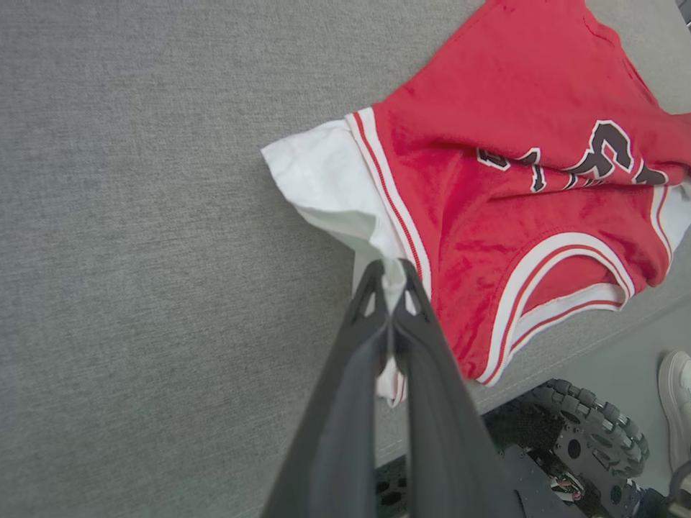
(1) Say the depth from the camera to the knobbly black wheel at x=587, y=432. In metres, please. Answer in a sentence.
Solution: In camera coordinates, the knobbly black wheel at x=587, y=432 has a depth of 0.450m.
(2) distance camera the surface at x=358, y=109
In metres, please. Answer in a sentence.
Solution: The surface at x=358, y=109 has a depth from the camera of 0.201m.
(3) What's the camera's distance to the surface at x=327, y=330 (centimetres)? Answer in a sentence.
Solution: From the viewpoint of this photo, the surface at x=327, y=330 is 18.5cm away.
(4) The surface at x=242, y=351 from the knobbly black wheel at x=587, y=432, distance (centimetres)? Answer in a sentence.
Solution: Measured point to point, the surface at x=242, y=351 and the knobbly black wheel at x=587, y=432 are 50.8cm apart.
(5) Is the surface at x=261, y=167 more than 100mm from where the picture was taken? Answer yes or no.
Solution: Yes
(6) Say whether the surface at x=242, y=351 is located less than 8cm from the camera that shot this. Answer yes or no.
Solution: No
